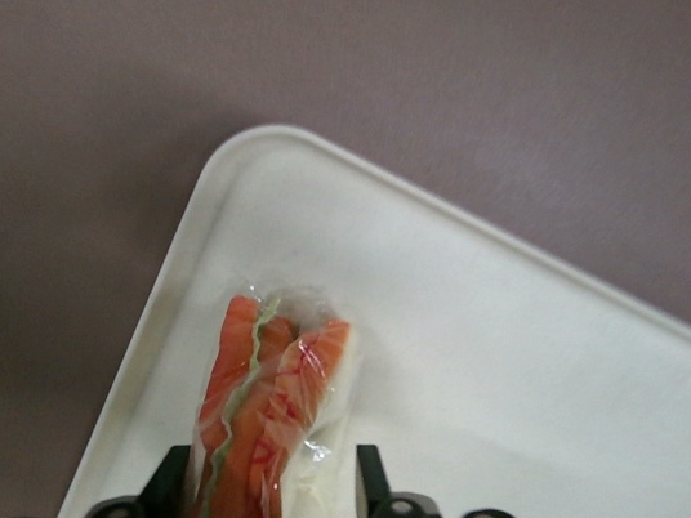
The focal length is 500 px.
<question>whats closer to the camera pixel (384, 300) or the sandwich at (263, 420)</question>
<answer>The sandwich at (263, 420).</answer>
<question>How far from the camera would you say pixel (59, 222) is? No need to be exact.</question>
<answer>224 mm.</answer>
<question>Check which of pixel (253, 415) and pixel (333, 88) is farther from the camera.</question>
<answer>Pixel (333, 88).</answer>
